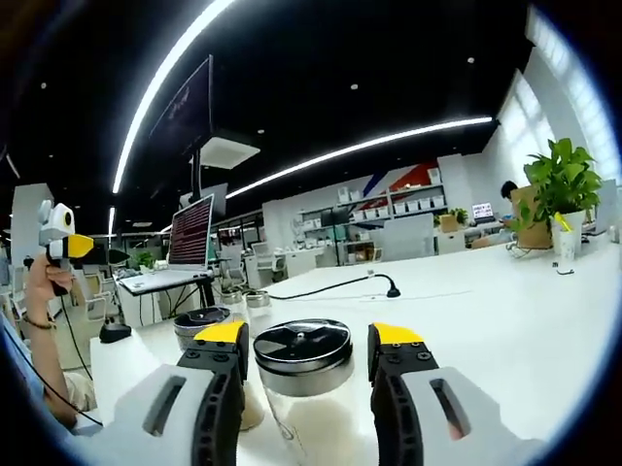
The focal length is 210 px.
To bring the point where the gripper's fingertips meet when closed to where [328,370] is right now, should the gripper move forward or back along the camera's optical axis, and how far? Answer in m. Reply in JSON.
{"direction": "back", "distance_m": 0.053}

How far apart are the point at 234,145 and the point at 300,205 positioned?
3.062 meters

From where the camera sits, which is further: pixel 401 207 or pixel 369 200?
pixel 369 200

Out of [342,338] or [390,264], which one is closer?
[342,338]

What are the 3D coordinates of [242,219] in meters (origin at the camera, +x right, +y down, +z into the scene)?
(-1.832, -0.336, 5.392)

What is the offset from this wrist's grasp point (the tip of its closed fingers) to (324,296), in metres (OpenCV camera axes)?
(0.032, 0.136, 0.456)

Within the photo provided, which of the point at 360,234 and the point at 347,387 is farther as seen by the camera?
the point at 360,234

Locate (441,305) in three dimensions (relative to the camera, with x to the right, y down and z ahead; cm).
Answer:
(26.8, 14.9, 33.2)

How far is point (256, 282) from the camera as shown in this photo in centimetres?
399.4

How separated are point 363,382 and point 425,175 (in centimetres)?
542.6

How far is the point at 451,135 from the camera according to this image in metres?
3.421

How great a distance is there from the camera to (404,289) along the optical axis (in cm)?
49.9

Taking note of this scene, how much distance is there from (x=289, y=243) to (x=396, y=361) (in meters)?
5.457

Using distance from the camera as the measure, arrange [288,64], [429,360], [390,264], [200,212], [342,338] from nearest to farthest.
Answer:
[429,360]
[342,338]
[200,212]
[390,264]
[288,64]

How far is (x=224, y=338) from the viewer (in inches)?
3.16

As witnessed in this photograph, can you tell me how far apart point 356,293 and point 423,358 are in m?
0.524

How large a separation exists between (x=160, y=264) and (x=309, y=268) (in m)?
2.506

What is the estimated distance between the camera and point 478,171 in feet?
11.633

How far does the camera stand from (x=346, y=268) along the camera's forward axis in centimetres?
107.7

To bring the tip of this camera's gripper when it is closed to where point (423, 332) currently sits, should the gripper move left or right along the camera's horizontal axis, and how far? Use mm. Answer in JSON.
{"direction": "right", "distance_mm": 167}

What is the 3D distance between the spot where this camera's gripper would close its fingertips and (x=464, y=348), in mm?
217

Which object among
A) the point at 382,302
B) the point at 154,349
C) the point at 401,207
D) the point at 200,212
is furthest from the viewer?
the point at 401,207

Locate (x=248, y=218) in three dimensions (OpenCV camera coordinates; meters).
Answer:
(-1.669, -0.362, 5.415)

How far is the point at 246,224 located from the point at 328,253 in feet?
8.074

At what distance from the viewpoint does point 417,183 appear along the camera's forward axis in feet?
15.079

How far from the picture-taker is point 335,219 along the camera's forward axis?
397.7cm

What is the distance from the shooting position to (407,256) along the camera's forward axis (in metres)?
1.395
